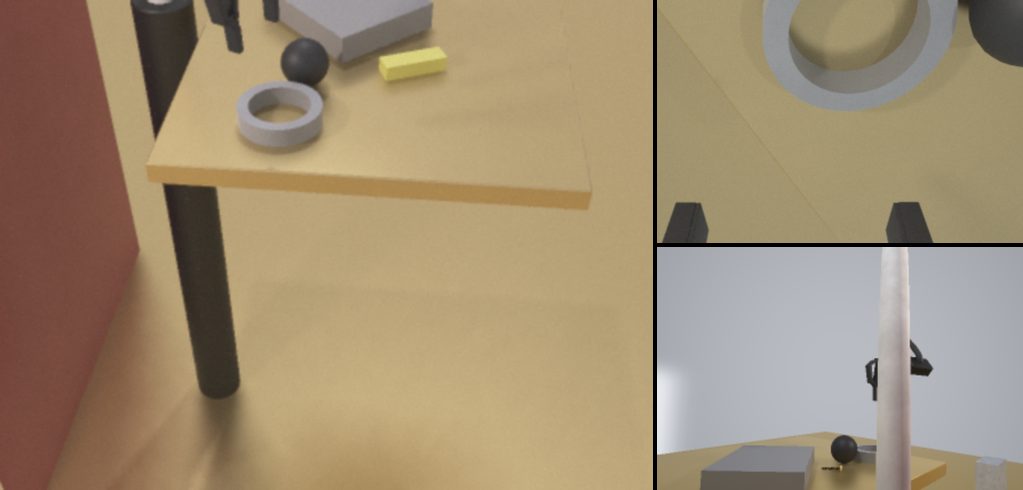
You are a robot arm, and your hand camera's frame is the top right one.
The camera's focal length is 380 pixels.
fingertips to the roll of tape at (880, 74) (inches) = 5.6
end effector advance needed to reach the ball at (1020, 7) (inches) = 3.6
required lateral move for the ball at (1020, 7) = right
